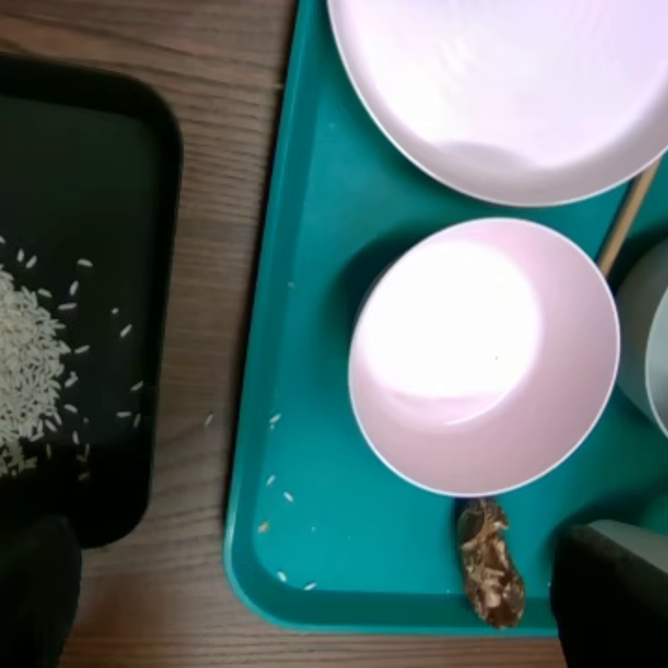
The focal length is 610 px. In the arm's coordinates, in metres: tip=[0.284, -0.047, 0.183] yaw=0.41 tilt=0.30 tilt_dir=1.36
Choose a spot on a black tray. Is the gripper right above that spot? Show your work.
Black tray: pixel (64, 130)
Spot straight below the gripper: (245, 328)
Gap right in the picture ≈ -0.073 m
Gap up in the picture ≈ 0.083 m
Picture right, in the arm's axes = (cos(yaw), sin(yaw)) = (cos(0.41), sin(0.41)) = (0.917, 0.399)
Picture up, in the arm's axes = (-sin(yaw), cos(yaw)) = (-0.399, 0.917)
Move = gap right × picture right + gap up × picture up = -0.073 × (0.917, 0.399) + 0.083 × (-0.399, 0.917) = (-0.100, 0.047) m
Goal = tip + move = (0.284, -0.047) + (-0.100, 0.047) = (0.184, 0.000) m
Distance to move = √((-0.100)² + 0.047²) = 0.110 m
Lined up (within 0.02 m)? 0.110 ≥ 0.02, so no
